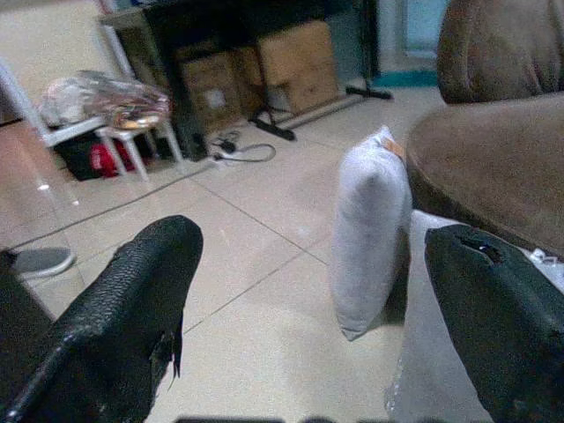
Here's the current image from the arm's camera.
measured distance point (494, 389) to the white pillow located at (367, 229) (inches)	24
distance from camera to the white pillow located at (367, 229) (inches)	26
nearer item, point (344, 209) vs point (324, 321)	point (344, 209)
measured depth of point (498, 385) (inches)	3
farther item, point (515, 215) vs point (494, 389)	point (515, 215)
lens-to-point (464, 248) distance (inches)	3
